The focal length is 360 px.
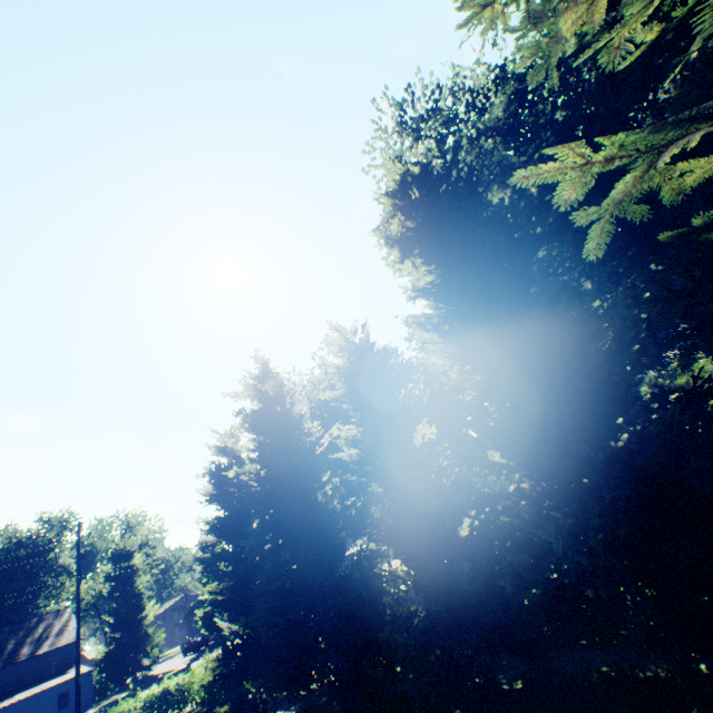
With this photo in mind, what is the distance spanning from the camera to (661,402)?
8656mm

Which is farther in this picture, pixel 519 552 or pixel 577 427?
pixel 577 427

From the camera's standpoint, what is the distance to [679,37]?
16.1ft

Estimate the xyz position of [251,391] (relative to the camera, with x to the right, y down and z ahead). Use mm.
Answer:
(-4937, 1646, 16719)

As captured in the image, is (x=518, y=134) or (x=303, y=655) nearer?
(x=303, y=655)

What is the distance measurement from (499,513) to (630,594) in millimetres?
3026

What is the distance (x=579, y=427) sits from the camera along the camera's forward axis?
8336 mm

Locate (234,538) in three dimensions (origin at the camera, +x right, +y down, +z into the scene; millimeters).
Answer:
(-5593, 8351, 16344)

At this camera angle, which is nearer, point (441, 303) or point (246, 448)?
point (441, 303)

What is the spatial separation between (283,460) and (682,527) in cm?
1189

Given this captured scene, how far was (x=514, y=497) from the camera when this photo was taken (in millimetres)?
9602

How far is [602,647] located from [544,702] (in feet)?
8.78

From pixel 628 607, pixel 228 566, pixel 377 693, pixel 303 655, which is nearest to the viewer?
pixel 628 607

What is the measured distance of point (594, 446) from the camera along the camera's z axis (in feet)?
29.8

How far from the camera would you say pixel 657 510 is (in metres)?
6.74

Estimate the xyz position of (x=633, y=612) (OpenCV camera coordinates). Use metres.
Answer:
(5.24, 4.84, 6.74)

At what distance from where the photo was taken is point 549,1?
4965mm

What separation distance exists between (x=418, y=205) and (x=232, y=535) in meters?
15.8

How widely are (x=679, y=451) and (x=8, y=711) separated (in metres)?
59.1

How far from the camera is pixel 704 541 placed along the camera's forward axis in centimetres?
719

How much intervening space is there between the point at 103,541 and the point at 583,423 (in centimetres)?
10009

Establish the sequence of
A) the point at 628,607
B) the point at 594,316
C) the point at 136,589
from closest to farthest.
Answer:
the point at 628,607
the point at 594,316
the point at 136,589

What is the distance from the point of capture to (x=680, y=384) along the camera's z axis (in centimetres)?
883
